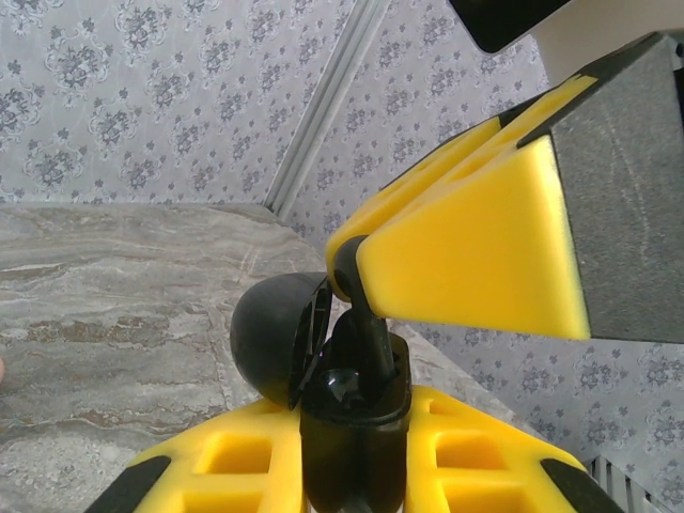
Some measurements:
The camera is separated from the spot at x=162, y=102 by 568 millimetres.
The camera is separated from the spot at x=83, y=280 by 427 millimetres.
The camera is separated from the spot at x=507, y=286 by 63 millimetres.
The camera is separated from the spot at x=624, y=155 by 63 millimetres.
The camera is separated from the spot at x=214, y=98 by 628 millimetres.
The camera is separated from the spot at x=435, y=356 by 646 millimetres.
